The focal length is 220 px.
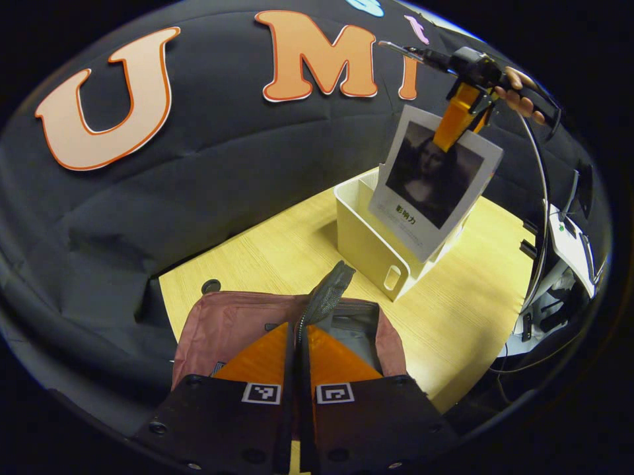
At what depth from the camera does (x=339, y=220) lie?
0.46 meters

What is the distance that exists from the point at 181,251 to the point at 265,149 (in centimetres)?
36.6

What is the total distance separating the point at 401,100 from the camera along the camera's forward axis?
0.56 metres

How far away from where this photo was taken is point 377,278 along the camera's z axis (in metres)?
0.44

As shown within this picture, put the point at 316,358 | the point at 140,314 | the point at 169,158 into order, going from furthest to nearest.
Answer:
the point at 140,314, the point at 169,158, the point at 316,358

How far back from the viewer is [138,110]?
182 mm

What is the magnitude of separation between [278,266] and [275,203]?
0.21 m

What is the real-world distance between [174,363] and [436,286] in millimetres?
562

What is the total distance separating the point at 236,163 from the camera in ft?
1.30

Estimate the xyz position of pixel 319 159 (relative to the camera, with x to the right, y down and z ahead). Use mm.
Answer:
(13, -245, 554)

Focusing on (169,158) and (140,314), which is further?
(140,314)

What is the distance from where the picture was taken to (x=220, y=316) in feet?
0.99

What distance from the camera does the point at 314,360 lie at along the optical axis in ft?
0.30

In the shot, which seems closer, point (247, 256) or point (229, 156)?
point (229, 156)

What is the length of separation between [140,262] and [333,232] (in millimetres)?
541

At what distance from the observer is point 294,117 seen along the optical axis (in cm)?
39.2

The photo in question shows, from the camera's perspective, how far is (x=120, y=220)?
300 millimetres

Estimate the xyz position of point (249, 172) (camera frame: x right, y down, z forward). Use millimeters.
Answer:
(-149, -168, 438)

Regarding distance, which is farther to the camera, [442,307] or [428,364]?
[442,307]

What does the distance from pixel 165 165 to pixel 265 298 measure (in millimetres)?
338

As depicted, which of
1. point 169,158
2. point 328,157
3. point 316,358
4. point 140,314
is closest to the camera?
point 316,358

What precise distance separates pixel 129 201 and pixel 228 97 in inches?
11.82

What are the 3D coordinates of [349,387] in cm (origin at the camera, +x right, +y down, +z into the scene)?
(1.6, 6.7, 6.3)
